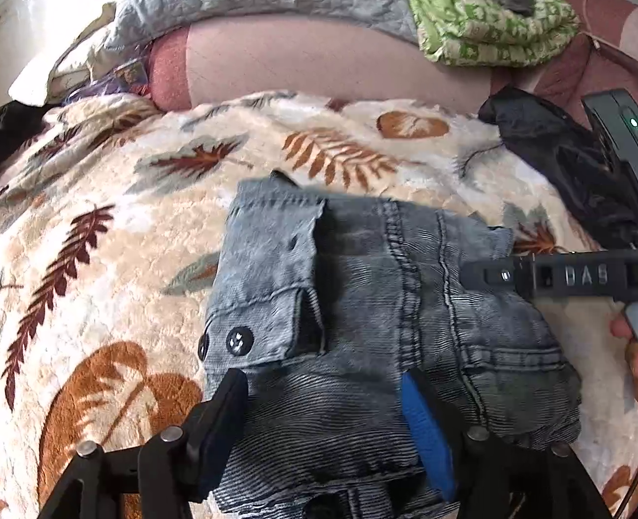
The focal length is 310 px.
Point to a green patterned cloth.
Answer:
[486, 25]

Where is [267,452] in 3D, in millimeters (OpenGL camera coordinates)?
(-18, -64, -87)

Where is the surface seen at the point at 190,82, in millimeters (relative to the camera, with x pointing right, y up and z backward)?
(-237, 339, -464)

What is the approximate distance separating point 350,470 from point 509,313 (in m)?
0.124

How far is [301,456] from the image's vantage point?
8.5 cm

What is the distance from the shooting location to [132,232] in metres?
0.238

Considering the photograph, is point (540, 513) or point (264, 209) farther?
point (264, 209)

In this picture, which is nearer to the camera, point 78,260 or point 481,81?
point 78,260

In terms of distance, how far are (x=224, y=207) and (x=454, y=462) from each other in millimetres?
255

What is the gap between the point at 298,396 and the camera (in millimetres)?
106

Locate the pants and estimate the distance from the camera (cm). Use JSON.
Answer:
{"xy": [372, 332], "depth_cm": 13.0}

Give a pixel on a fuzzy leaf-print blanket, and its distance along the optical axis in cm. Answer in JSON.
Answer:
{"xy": [91, 263], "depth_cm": 21.2}

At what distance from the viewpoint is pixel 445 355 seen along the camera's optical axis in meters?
0.130

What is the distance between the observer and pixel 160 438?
0.065m

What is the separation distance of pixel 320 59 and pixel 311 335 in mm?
536

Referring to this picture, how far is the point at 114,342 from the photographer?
166mm

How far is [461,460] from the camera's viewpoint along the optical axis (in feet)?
0.193

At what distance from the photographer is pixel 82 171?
312 millimetres

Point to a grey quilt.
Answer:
(244, 0)

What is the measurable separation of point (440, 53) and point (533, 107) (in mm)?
189

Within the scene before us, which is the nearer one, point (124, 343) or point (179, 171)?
point (124, 343)
